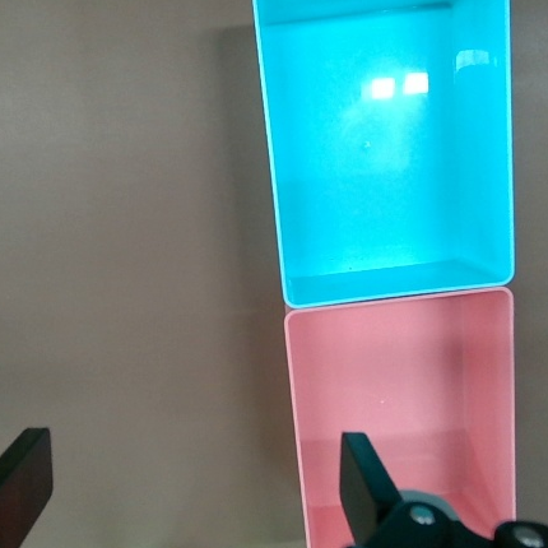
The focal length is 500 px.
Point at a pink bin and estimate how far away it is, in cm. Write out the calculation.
Location: (402, 428)
Edge pixels: (297, 439), (513, 416)
Size in the image = √((513 − 297)² + (439 − 416)²) = 217 px
Real size ≈ 25.9 cm
Distance = focal length × real size / size in the image = 500 × 25.9 / 217 = 59.7 cm
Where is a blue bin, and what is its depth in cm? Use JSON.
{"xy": [389, 122], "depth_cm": 58.1}
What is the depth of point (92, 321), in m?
0.62
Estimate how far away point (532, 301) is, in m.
0.61
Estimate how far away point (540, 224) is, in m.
0.60
